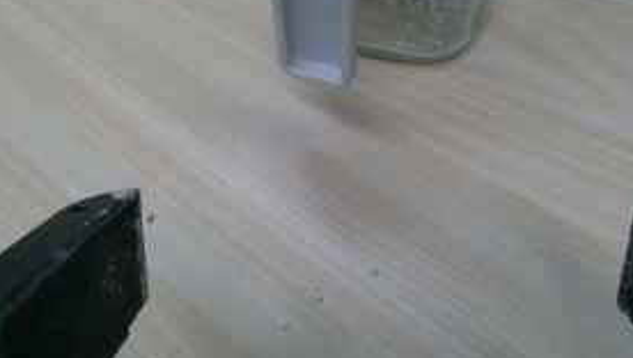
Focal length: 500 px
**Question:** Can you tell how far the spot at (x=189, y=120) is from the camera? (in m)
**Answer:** 0.17m

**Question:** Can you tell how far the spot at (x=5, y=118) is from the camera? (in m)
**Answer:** 0.17m

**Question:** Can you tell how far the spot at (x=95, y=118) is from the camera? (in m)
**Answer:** 0.17m

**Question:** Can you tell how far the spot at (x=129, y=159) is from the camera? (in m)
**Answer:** 0.16m

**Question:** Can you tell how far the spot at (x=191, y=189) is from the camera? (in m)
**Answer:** 0.15m

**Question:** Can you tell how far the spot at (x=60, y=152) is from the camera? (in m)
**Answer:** 0.16m

